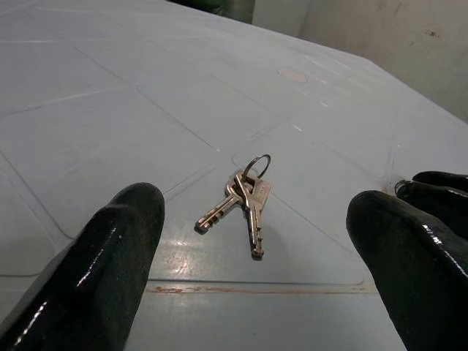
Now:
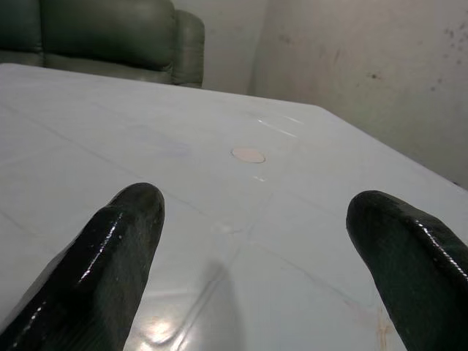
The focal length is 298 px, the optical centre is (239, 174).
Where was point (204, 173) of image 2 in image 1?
[252, 78]
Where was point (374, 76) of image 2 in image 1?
[432, 33]
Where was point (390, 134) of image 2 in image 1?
[437, 96]
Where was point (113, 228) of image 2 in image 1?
on the gripper
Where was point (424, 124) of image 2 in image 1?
out of view
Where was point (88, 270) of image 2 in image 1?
on the gripper
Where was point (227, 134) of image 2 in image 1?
[274, 59]
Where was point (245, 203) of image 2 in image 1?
[286, 103]
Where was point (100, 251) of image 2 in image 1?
on the gripper
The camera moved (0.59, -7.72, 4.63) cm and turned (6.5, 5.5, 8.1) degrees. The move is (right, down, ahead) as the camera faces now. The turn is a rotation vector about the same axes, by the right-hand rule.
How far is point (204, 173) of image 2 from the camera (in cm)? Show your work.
Match in image 1: (252, 78)
Lens distortion: small
With the camera's turn undone = (252, 78) rotated by (-6.5, -5.5, -8.1) degrees = (213, 115)
Disparity in y = 115 - 173 = -58 px
Pixels from centre = 115 - 174 = -59 px
Depth = (focal length × move down - pixels from centre × move ahead) / disparity = (298 × (-7.72) - (-59) × 4.63) / (-58) = (-2300.56 - (-273.17)) / (-58) = -2027.39 / (-58) = 35.0 cm
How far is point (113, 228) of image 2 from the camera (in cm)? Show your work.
Match in image 1: it moves with the camera, so can't triangulate
Depth ≈ 6.8 cm
